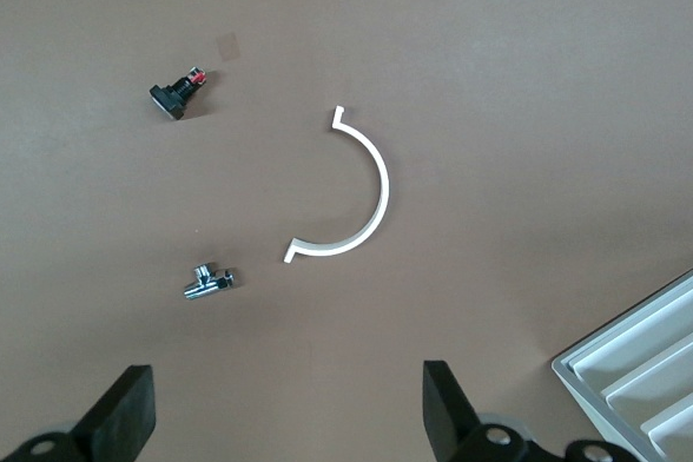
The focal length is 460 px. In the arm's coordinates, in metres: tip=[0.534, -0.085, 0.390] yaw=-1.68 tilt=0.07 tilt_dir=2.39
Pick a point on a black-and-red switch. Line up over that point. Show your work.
Black-and-red switch: at (178, 94)
Where the gripper would land: (325, 204)
Error right in the image ≈ -0.161 m
Error up in the image ≈ 0.132 m
Image right, in the arm's axes = (cos(yaw), sin(yaw)) = (cos(-1.68), sin(-1.68)) = (-0.109, -0.994)
Image up, in the arm's axes = (-sin(yaw), cos(yaw)) = (0.994, -0.109)
Move = error right · image right + error up · image up = -0.161 · (-0.109, -0.994) + 0.132 · (0.994, -0.109) = (0.149, 0.146) m
Goal = tip + move = (0.534, -0.085) + (0.149, 0.146) = (0.683, 0.061) m
Length of the move = √(0.149² + 0.146²) = 0.209 m
Lined up already (within 0.02 m)? 0.209 ≥ 0.02, so no
